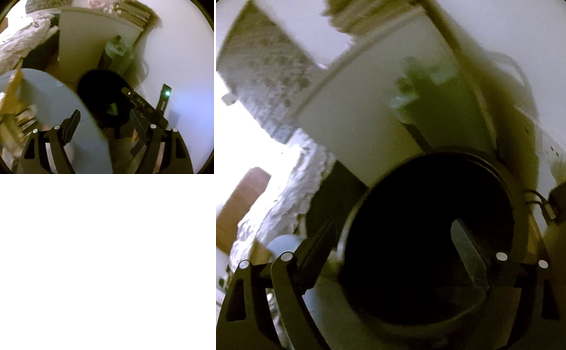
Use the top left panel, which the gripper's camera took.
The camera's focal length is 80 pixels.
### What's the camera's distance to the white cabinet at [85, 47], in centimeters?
54.5

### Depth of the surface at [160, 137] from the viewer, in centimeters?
5.2

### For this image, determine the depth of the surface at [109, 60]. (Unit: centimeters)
46.1

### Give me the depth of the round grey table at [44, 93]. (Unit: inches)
7.3

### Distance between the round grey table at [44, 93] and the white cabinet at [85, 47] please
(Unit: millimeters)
489

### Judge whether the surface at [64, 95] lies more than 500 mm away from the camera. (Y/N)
N

